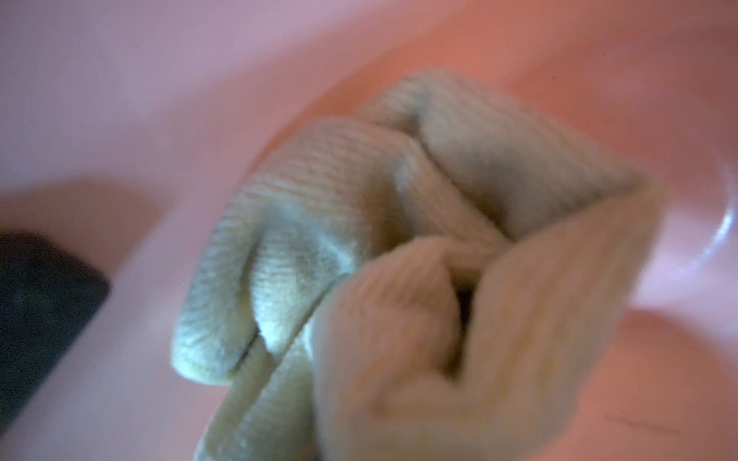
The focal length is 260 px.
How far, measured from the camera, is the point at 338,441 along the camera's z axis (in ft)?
0.213

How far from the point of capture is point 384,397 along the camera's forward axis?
0.065 metres

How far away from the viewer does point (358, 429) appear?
62 mm

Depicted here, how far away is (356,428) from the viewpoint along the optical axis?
6.2 centimetres

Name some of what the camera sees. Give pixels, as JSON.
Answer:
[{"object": "bunched beige cloth", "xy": [398, 256]}]

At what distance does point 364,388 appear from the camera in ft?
0.219
